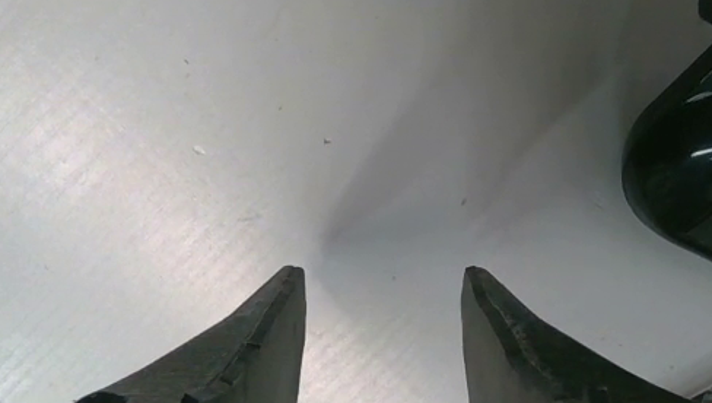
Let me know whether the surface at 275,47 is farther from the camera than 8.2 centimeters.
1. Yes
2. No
1
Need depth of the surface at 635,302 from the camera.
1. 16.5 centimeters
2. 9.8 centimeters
1
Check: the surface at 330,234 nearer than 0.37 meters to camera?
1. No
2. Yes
2
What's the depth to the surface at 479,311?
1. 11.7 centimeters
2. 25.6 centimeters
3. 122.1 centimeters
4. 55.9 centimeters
1
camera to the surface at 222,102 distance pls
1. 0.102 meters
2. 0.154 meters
2
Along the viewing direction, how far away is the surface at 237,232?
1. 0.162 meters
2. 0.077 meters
1
